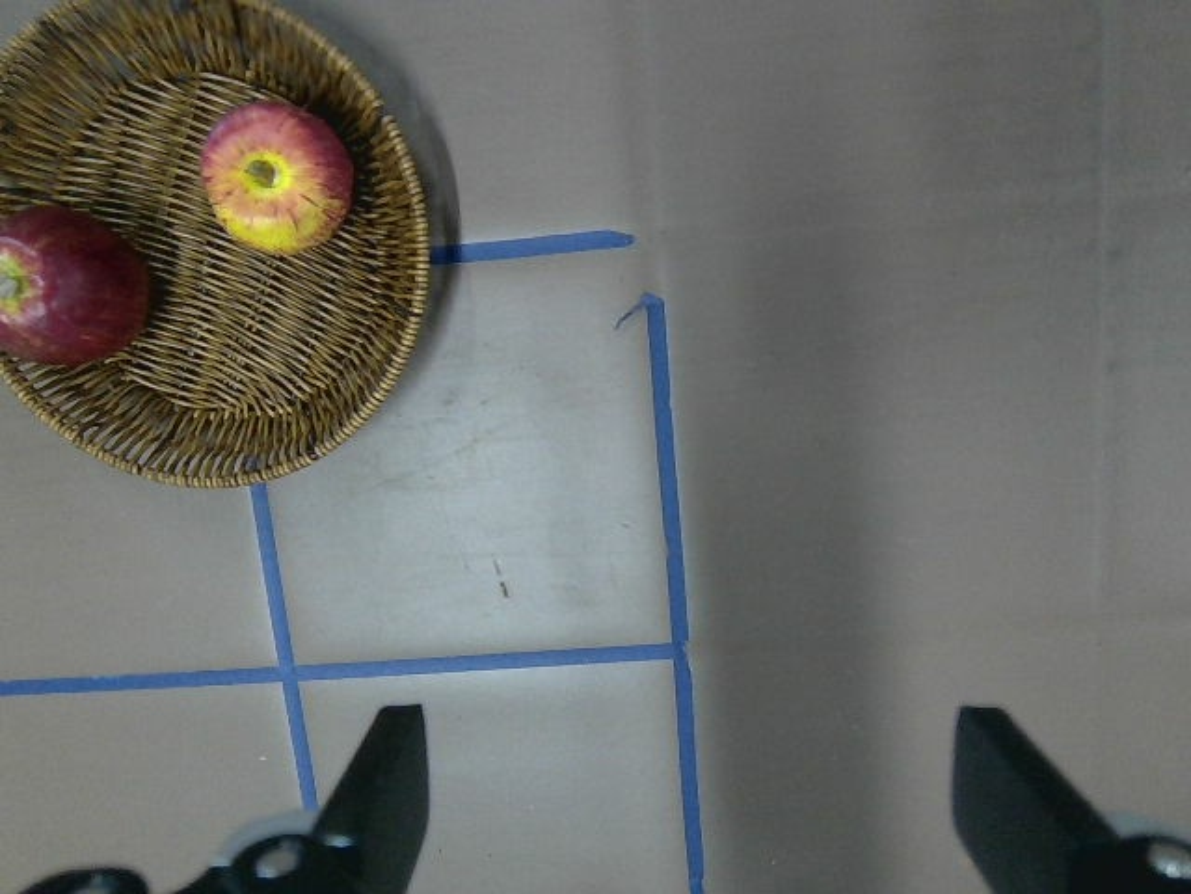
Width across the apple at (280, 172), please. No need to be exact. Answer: approx. 0.07 meters
